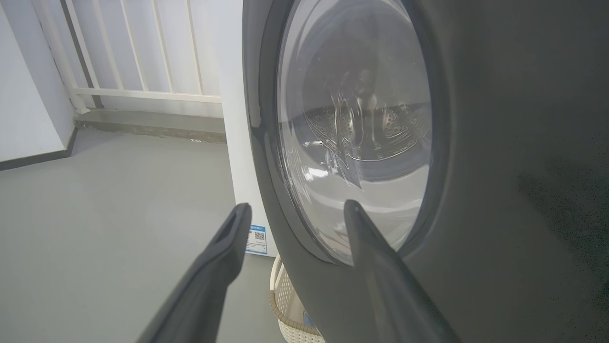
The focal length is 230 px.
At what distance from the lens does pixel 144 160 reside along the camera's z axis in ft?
3.697

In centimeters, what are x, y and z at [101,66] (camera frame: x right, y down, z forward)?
(-114.4, -57.1, 128.6)

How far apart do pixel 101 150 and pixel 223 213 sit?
0.902 meters

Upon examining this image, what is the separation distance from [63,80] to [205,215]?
134.4cm

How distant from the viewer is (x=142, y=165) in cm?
108.4

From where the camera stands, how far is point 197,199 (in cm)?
87.5

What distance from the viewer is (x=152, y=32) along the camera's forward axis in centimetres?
113.3

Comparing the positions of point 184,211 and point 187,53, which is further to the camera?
point 187,53

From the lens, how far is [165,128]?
1.304 m

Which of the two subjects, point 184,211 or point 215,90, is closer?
point 184,211

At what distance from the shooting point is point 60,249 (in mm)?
649

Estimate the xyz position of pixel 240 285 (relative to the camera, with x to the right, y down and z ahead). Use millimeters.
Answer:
(-156, 290, 582)

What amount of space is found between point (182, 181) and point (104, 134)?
2.772 feet

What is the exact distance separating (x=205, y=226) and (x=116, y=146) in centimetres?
90.0

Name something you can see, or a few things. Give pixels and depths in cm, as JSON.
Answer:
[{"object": "blue sticker", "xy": [256, 239], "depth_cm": 60.8}]

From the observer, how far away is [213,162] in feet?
3.746

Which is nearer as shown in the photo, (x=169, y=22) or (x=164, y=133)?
(x=169, y=22)

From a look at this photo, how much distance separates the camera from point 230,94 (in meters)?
0.435
